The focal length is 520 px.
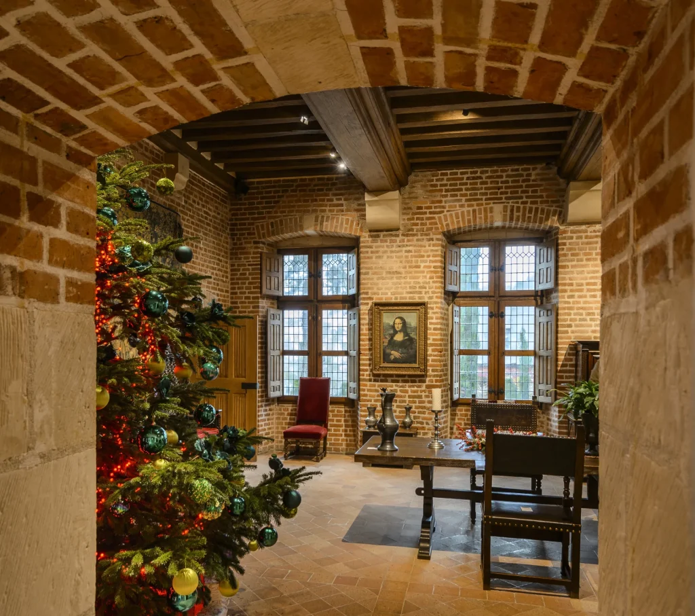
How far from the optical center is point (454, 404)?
7082 millimetres

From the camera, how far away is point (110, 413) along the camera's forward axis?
204 centimetres

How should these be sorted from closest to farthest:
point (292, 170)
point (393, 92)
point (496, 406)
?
point (393, 92) < point (496, 406) < point (292, 170)

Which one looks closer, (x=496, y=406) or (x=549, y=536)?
(x=549, y=536)

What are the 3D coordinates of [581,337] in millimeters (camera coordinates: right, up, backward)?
(2821, -359, -6234)

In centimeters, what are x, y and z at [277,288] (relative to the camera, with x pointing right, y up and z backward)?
(-101, 27, -743)

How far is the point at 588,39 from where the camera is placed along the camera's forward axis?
102cm

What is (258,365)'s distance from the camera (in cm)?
708

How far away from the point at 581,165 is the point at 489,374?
297 cm

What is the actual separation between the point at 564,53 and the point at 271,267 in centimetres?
643

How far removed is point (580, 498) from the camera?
10.6ft

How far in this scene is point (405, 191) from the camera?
6648 millimetres

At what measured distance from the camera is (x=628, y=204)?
1.08 metres

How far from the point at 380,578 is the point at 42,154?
128 inches

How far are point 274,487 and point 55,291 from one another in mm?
1457

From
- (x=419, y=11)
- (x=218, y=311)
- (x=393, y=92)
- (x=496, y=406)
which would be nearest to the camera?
(x=419, y=11)

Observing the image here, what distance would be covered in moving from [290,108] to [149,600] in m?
4.09

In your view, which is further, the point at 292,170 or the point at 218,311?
the point at 292,170

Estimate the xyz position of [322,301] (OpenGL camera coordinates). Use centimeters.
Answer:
(-37, 9, -756)

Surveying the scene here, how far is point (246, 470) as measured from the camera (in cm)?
637

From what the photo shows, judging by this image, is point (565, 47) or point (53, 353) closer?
point (565, 47)

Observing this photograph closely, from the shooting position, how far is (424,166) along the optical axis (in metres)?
6.46

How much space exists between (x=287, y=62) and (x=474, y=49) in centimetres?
44
